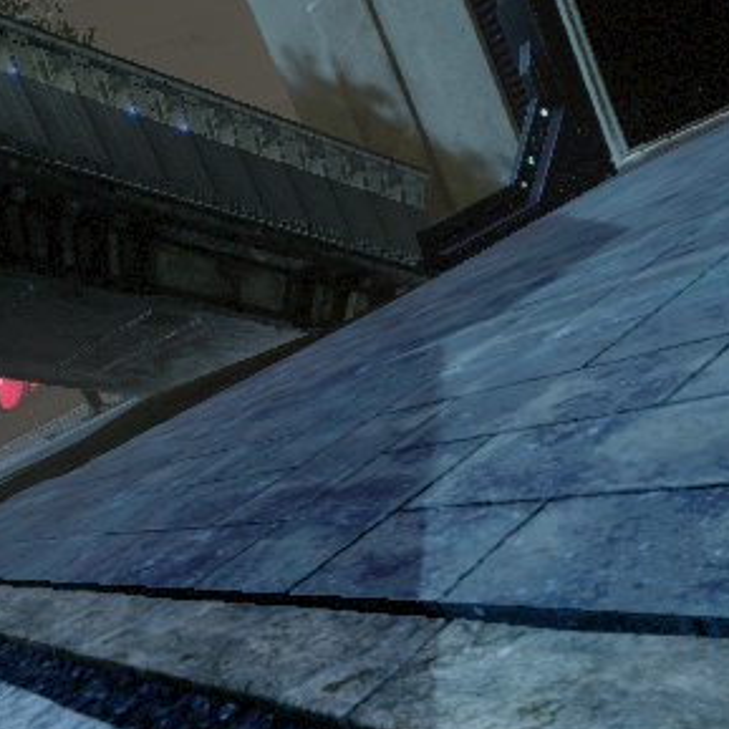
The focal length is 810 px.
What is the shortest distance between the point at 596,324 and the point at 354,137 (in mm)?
10531

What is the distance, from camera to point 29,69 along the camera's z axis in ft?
20.2

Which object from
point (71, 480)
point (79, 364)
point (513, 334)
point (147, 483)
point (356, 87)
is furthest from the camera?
point (356, 87)

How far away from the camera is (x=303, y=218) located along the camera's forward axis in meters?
7.79

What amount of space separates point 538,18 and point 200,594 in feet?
30.0

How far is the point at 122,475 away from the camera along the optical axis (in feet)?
15.0

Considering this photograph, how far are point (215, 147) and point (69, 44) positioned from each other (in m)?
1.48

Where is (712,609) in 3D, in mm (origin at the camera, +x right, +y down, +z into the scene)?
(413, 307, 1059)

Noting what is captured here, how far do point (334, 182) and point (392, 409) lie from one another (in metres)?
5.40

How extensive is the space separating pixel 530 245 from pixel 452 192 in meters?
5.74

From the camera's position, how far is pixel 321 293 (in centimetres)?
774

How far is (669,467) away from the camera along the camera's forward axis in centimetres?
154

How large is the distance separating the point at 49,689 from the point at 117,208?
475 centimetres

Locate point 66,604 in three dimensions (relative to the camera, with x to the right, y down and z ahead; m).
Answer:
(-0.96, 0.77, 2.40)

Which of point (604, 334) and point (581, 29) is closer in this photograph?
point (604, 334)

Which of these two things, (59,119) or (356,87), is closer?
(59,119)

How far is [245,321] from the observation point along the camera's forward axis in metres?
8.10

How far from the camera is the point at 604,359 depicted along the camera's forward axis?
8.09 ft

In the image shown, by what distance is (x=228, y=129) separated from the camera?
24.1ft

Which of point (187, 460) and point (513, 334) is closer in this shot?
point (513, 334)

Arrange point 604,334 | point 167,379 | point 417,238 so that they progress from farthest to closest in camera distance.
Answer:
1. point 167,379
2. point 417,238
3. point 604,334

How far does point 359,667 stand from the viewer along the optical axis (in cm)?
129

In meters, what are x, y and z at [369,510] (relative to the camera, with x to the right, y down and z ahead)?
(0.00, 0.36, 1.98)
